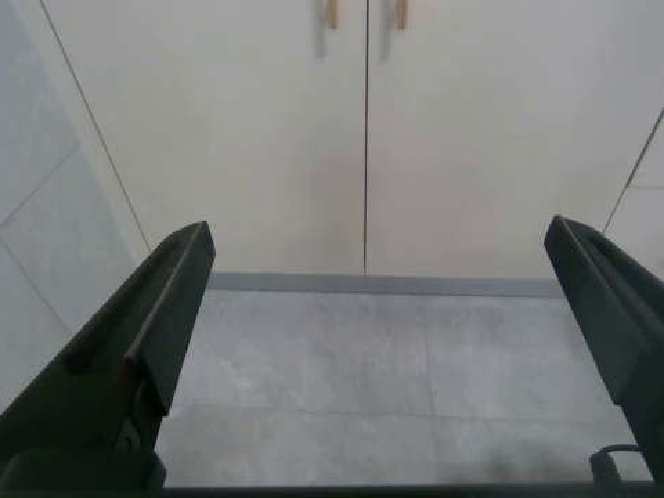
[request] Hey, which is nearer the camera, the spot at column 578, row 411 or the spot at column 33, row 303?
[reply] the spot at column 33, row 303
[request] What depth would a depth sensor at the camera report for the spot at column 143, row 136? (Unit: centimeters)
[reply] 70 cm
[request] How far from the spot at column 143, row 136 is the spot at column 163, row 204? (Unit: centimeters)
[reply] 13 cm
